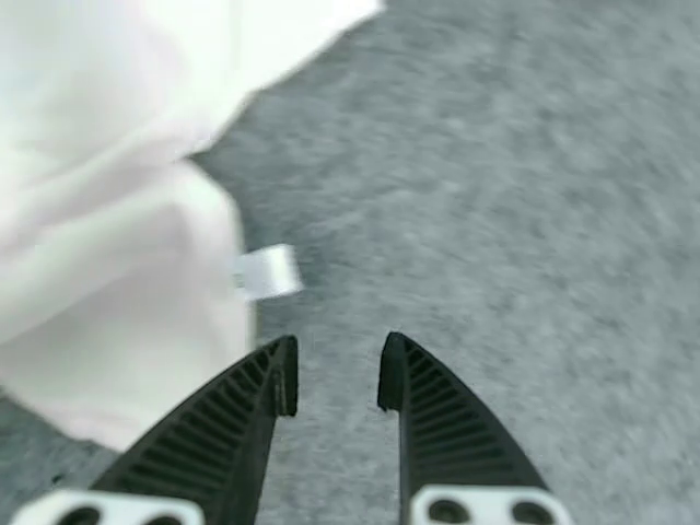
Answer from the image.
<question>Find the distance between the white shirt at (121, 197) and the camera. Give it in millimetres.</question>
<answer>Around 162 mm.</answer>
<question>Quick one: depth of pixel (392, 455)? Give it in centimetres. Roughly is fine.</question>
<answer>Somewhere near 16 cm.</answer>
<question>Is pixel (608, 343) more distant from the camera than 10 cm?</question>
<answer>Yes</answer>
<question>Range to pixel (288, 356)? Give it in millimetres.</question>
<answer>The depth is 118 mm.</answer>
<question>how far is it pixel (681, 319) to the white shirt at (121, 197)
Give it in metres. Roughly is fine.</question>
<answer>Straight line: 0.18 m.</answer>
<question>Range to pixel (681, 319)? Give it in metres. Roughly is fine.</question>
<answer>It's about 0.15 m away.</answer>
